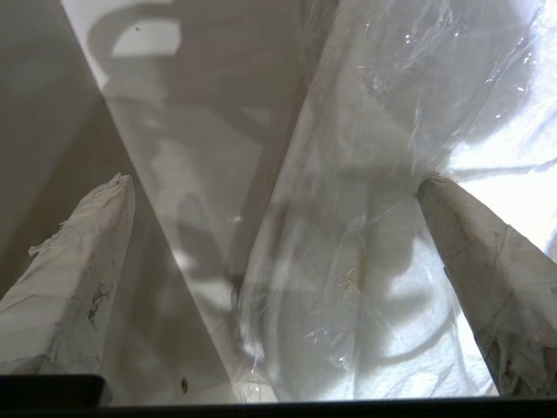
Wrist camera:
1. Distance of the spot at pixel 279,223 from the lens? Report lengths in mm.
151 millimeters.
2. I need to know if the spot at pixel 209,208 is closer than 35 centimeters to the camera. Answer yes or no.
Yes.
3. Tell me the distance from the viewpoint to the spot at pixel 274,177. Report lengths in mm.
154 millimeters.
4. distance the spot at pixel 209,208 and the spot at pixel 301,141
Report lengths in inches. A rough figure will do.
2 inches.
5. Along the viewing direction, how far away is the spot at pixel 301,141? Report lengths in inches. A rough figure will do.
6 inches.
